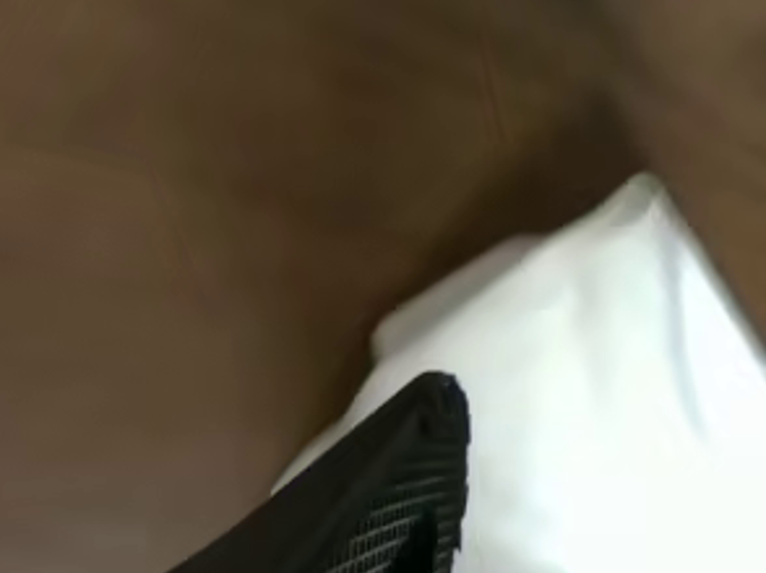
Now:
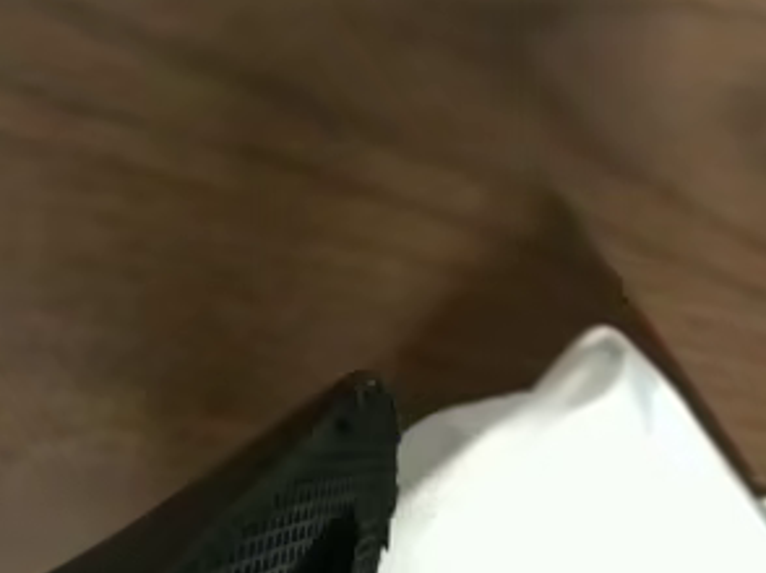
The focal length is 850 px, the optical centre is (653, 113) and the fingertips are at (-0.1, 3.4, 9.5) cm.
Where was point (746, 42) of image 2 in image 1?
out of view
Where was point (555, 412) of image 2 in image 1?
[597, 230]
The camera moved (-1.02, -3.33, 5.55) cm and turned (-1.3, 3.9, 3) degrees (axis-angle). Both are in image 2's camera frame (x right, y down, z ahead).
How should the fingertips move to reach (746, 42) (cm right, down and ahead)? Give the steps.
In image 1: out of view, so can't triangulate
Depth by eye ~ 28.2 cm
Right of the camera = (x - centre x) * depth / focal length = (746 - 653) * 28.2 / 850 = 3.1 cm
Down from the camera = (y - centre y) * depth / focal length = (42 - 113) * 28.2 / 850 = -2.4 cm
Offset = (right, down, depth) - fingertips = (3.1, -2.4, 28.2) - (-0.1, 3.4, 9.5) = (3.2, -5.8, 18.7) cm
Between the fingers? no
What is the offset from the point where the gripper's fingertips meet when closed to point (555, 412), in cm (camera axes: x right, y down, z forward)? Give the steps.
In image 1: (597, 230)
Lens distortion: small
With the camera's turn undone = (597, 230) rotated by (1.3, -3.9, -3) degrees = (545, 215)
Parallax in y = 215 - 412 = -197 px
Pixels from centre = 215 - 113 = 102 px
Depth = (focal length * move down - pixels from centre * move ahead) / parallax = (850 * (-3.33) - 102 * 5.55) / (-197) = (-2830.5 - 566.1) / (-197) = -3396.6 / (-197) = 17.2 cm
Right of the camera = (x - centre x) * depth / focal length = (555 - 653) * 17.2 / 850 = -2.0 cm
Down from the camera = (y - centre y) * depth / focal length = (412 - 113) * 17.2 / 850 = 6.1 cm
Offset = (right, down, depth) - fingertips = (-2.0, 6.1, 17.2) - (-0.1, 3.4, 9.5) = (-1.9, 2.7, 7.7) cm
Between the fingers? no
